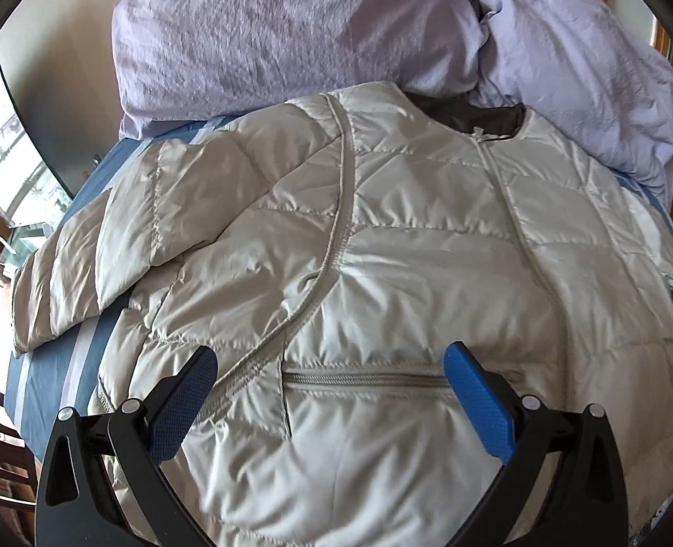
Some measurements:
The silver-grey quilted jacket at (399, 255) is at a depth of 16 centimeters.
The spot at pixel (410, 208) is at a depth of 18 centimeters.
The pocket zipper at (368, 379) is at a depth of 11 centimeters.
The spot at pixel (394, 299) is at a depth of 13 centimeters.
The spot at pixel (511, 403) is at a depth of 7 centimeters.
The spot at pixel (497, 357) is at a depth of 12 centimeters.
